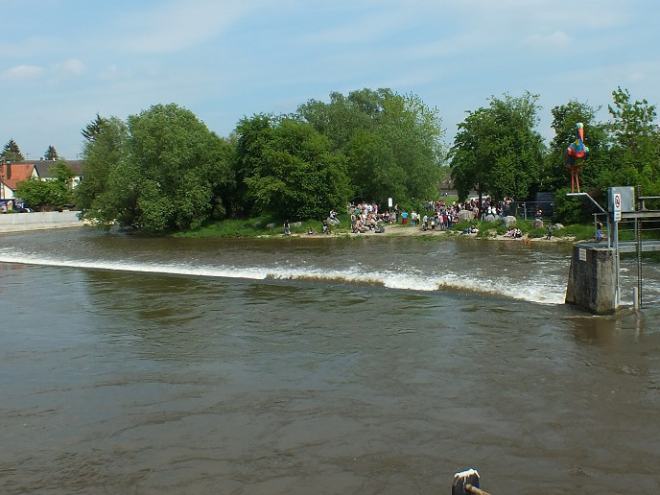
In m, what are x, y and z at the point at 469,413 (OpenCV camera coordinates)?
(2.11, 2.49, 9.74)

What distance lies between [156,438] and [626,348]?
917cm

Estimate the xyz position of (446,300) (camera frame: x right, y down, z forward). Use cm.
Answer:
(351, 159, 1924)

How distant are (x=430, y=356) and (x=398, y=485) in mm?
5672

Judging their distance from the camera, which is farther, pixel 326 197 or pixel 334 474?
pixel 326 197

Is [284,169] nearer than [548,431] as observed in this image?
No

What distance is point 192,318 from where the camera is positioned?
1821 centimetres

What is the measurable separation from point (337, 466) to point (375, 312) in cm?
991

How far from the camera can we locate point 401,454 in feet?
27.8

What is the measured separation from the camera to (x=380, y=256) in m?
31.3

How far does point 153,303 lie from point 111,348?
6.03 metres

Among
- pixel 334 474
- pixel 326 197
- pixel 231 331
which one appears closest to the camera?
pixel 334 474

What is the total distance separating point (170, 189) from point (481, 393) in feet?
157

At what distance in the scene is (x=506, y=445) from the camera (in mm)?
8478

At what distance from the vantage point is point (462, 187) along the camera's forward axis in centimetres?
5045

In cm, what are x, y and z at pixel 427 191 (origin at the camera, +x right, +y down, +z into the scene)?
(848, -488, 5530)

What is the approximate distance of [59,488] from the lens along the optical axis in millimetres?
8211

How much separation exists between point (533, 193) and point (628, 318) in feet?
99.4

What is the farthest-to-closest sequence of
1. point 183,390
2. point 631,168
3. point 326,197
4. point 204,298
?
point 326,197 → point 631,168 → point 204,298 → point 183,390

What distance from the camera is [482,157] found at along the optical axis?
1832 inches

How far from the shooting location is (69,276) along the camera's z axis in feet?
95.7

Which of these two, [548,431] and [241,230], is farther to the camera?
[241,230]

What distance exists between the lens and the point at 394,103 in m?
68.4
